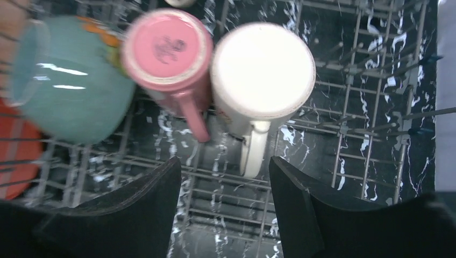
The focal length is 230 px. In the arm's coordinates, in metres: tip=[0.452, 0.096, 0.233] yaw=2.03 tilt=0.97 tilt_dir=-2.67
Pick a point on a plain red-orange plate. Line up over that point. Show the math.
Plain red-orange plate: at (29, 151)
Spot straight below the gripper: (227, 157)
Error right in the image ≈ -0.309 m
Error up in the image ≈ 0.012 m
Image right, in the arm's axes = (cos(yaw), sin(yaw)) = (cos(2.03), sin(2.03)) = (-0.443, 0.896)
Image up, in the arm's axes = (-sin(yaw), cos(yaw)) = (-0.896, -0.443)
Move = error right * image right + error up * image up = -0.309 * (-0.443, 0.896) + 0.012 * (-0.896, -0.443) = (0.126, -0.282) m
New position = tip + move = (0.452, 0.096) + (0.126, -0.282) = (0.578, -0.186) m
Distance to move = sqrt(0.126^2 + (-0.282)^2) = 0.309 m
Lined up before moving (within 0.02 m)? 0.309 >= 0.02, so no
